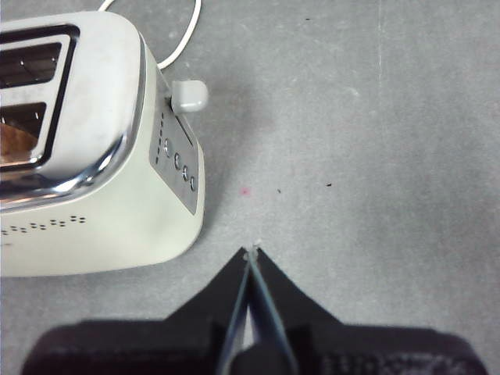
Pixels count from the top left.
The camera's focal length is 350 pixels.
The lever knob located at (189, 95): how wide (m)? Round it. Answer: 0.03
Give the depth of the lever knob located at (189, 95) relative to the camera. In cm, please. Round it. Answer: 28
